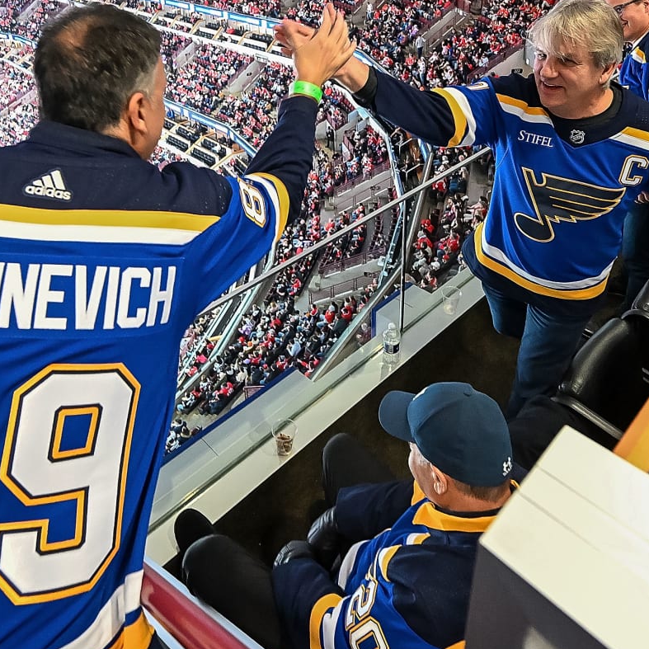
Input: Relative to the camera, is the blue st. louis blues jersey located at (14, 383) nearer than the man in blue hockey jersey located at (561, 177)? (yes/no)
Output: Yes.
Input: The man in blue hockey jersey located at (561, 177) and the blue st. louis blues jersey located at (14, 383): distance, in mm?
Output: 1316
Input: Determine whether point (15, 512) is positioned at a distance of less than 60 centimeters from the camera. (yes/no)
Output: No.
